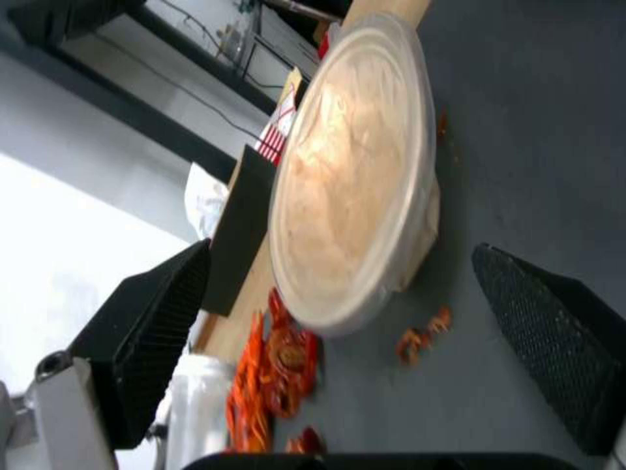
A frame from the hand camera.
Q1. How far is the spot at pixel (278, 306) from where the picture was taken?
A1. about 336 mm

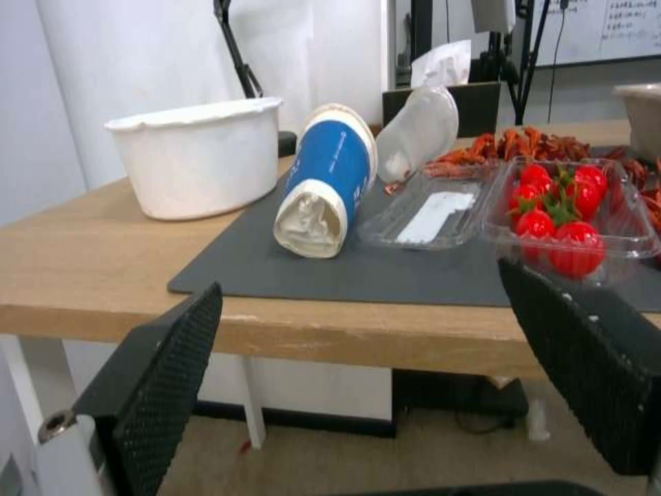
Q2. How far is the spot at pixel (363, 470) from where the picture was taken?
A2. about 1039 mm

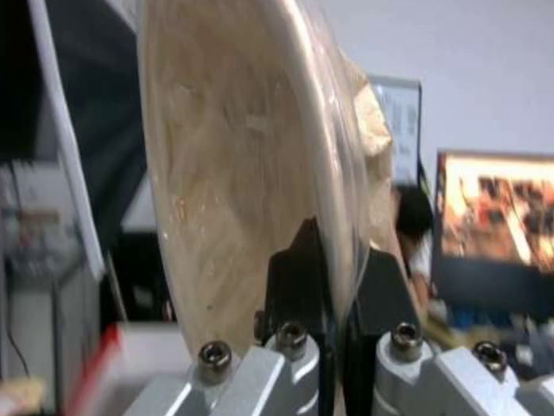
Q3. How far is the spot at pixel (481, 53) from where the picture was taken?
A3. about 2788 mm

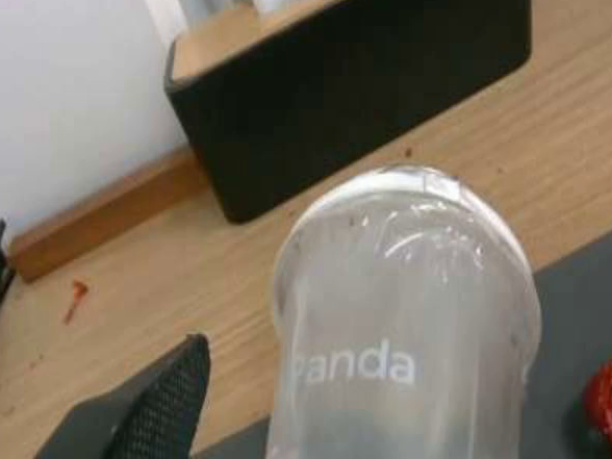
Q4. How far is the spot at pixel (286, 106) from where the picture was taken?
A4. about 310 mm

